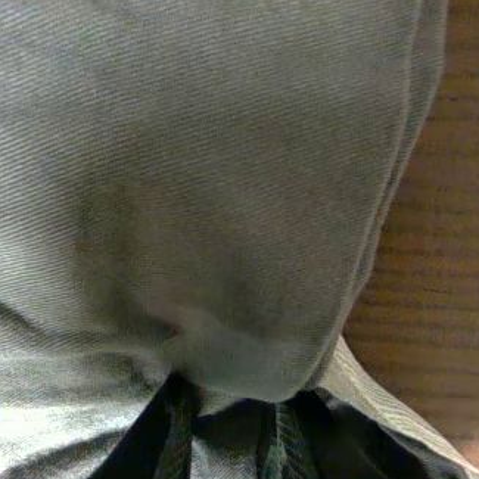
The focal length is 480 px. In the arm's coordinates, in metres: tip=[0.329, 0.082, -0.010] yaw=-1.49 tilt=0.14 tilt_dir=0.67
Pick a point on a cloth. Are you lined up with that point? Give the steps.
Cloth: at (131, 149)
Spot straight below the gripper: (229, 406)
Error right in the picture ≈ -0.016 m
Error up in the picture ≈ 0.051 m
Picture right, in the arm's axes = (cos(yaw), sin(yaw)) = (cos(-1.49), sin(-1.49)) = (0.081, -0.997)
Picture up, in the arm's axes = (-sin(yaw), cos(yaw)) = (0.997, 0.081)
Move = error right × picture right + error up × picture up = -0.016 × (0.081, -0.997) + 0.051 × (0.997, 0.081) = (0.050, 0.020) m
New position = tip + move = (0.329, 0.082) + (0.050, 0.020) = (0.379, 0.102) m
Distance to move = √(0.050² + 0.020²) = 0.054 m
Lined up (within 0.02 m)? 0.054 ≥ 0.02, so no
